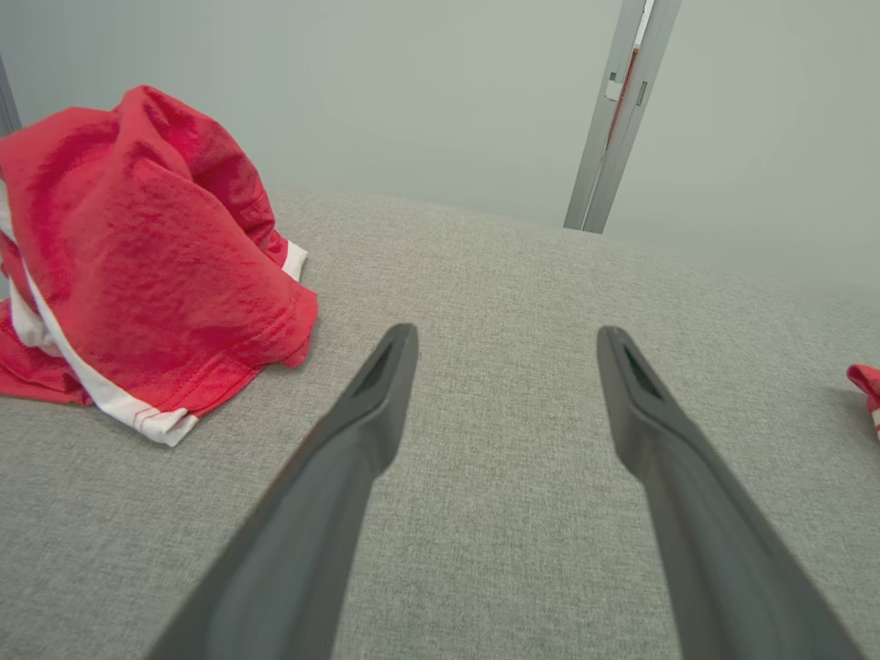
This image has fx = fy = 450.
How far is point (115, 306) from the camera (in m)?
0.189
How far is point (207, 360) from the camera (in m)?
0.223
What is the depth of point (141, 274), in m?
0.194
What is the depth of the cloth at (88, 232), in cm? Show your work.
Physical span ≈ 15.0 cm
Edge pixels: (25, 128), (199, 415)
Span in the image = sqrt((199 - 25)^2 + (415 - 128)^2) = 336 px
Distance from the camera = focal length * physical span / span in the image = 450 * 15.0 / 336 = 20.1 cm
